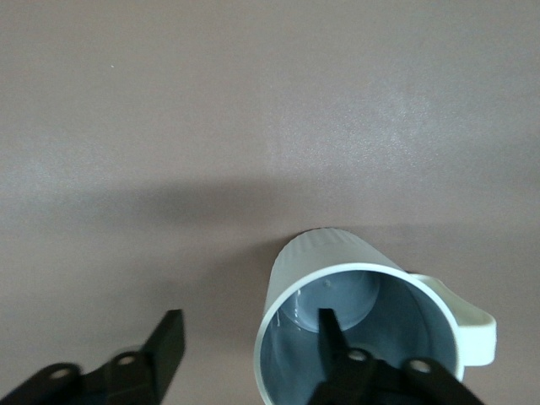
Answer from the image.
the spot at pixel column 266, row 126 depth - 0.21 meters.
camera depth of the cup near column 337, row 265 - 0.13 meters.
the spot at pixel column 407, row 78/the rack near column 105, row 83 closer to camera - Not in this picture.
